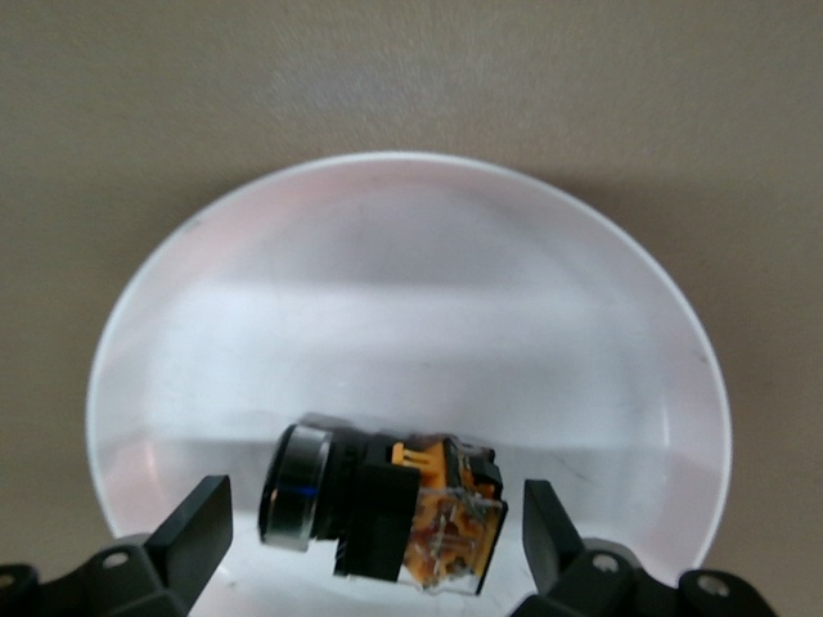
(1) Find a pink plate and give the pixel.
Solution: (193, 334)
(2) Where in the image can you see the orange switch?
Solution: (386, 521)
